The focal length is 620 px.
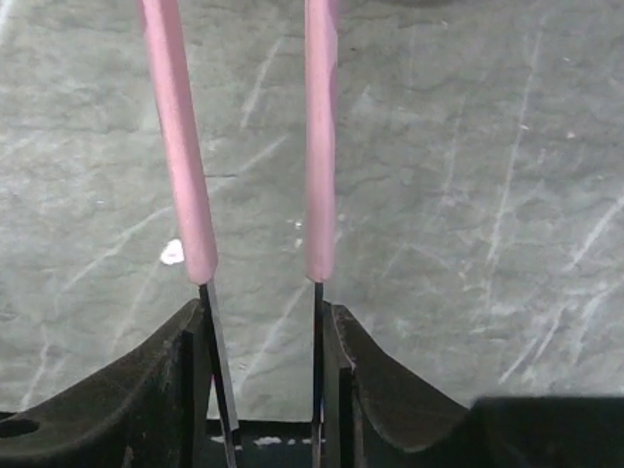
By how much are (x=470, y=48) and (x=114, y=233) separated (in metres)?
0.133

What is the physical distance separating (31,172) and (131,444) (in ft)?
0.485

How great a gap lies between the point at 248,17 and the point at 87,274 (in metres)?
0.103

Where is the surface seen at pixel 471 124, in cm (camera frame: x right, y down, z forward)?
(5.4, -3.8, 21.3)

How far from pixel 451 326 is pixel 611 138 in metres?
0.091

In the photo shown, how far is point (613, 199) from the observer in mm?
234

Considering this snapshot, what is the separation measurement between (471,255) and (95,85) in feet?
0.477

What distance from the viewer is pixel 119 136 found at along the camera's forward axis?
0.640 feet

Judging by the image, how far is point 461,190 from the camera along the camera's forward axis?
0.730 ft

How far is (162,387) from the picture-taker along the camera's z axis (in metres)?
0.091

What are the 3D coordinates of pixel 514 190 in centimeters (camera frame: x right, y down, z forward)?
(7.3, -1.6, 22.6)

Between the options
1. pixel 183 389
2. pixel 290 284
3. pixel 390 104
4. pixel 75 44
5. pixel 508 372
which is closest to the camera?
pixel 183 389

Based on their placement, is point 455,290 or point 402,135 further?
point 455,290

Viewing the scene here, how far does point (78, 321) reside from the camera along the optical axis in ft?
0.717

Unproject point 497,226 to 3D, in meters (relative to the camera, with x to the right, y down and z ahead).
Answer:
(0.068, -0.003, 0.231)

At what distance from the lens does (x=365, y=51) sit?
0.197 meters

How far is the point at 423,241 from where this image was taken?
0.749 ft

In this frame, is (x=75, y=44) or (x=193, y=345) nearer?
(x=193, y=345)

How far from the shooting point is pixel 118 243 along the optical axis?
0.209 m

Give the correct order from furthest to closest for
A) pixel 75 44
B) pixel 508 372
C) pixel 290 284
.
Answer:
pixel 508 372 → pixel 290 284 → pixel 75 44

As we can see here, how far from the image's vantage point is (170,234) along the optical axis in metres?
0.211

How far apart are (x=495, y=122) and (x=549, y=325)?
0.092m

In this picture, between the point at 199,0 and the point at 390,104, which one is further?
the point at 390,104
